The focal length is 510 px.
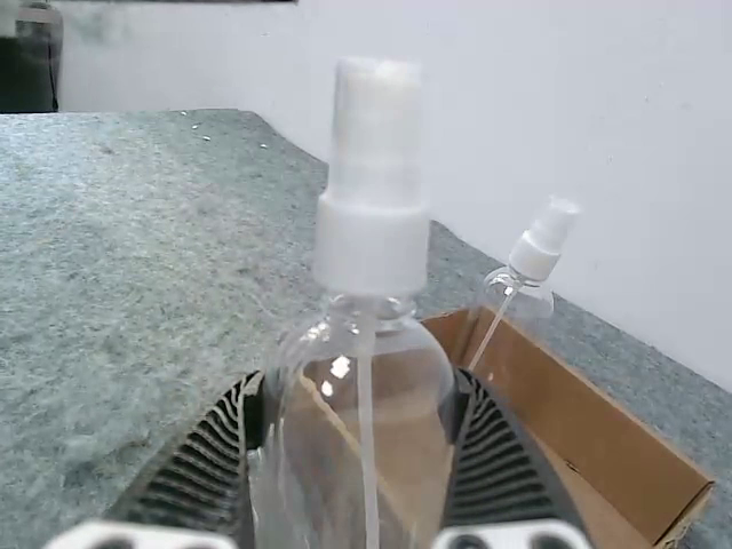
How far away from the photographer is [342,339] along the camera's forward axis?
111 millimetres

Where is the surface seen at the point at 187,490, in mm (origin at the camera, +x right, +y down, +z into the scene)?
(-33, 37, 90)

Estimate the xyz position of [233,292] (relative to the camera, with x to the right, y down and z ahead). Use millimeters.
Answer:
(-115, 14, 415)

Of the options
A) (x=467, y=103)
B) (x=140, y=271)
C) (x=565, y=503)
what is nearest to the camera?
(x=565, y=503)

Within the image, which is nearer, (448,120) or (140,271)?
(140,271)

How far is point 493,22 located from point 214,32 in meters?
0.51

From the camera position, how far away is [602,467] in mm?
321

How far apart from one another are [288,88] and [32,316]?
0.52 meters

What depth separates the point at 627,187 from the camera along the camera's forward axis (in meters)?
0.49

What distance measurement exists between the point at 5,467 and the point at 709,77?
541 mm

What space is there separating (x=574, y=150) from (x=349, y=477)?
0.47 m

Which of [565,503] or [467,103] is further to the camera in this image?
[467,103]

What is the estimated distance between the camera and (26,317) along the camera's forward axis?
1.088 feet

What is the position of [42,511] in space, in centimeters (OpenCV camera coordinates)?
(-15.4, 10.9, 23.7)

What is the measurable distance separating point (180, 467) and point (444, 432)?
55 millimetres

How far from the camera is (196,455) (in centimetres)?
9.8

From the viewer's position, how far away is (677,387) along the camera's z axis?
0.46 metres

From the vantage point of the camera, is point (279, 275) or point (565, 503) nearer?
point (565, 503)

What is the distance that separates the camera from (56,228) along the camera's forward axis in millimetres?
422

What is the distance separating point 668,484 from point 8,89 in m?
1.50

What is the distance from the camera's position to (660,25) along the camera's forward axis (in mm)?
429

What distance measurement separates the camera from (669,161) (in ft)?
1.50

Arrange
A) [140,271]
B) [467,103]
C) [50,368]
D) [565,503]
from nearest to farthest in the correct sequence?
[565,503] < [50,368] < [140,271] < [467,103]
